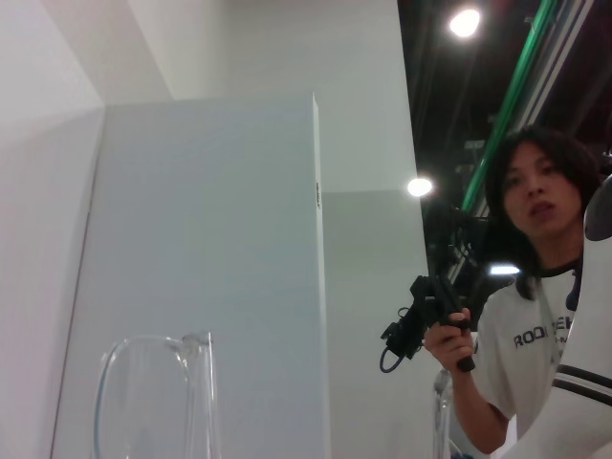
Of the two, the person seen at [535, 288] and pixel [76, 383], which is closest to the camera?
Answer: The nearer one is pixel [76, 383].
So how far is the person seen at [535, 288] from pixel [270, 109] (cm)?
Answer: 59.1 cm
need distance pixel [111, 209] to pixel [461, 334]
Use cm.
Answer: Best guess: 58.7 cm.
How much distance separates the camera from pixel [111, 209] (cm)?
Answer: Roughly 93.5 cm.
